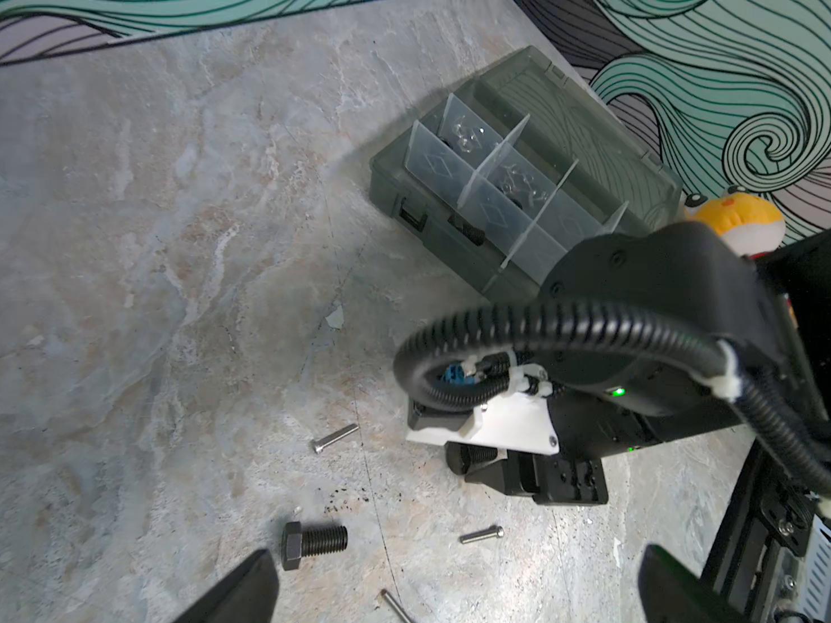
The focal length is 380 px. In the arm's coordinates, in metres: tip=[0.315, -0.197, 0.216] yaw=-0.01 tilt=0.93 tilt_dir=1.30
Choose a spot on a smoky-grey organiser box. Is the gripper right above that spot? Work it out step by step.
Smoky-grey organiser box: at (395, 181)
Where the gripper would land: (368, 537)
Gap right in the image ≈ -0.007 m (measured parallel to the ground, though from here the point appears right of the landing spot)
Gap up in the image ≈ 0.277 m
Image right, in the arm's axes = (cos(yaw), sin(yaw)) = (cos(-0.01), sin(-0.01)) = (1.000, -0.010)
Image up, in the arm's axes = (-sin(yaw), cos(yaw)) = (0.010, 1.000)
Move = gap right × image right + gap up × image up = -0.007 × (1.000, -0.010) + 0.277 × (0.010, 1.000) = (-0.004, 0.277) m
Target = tip + move = (0.315, -0.197) + (-0.004, 0.277) = (0.311, 0.080) m
Length of the move = √((-0.004)² + 0.277²) = 0.277 m
Lined up (within 0.02 m)? 0.277 ≥ 0.02, so no
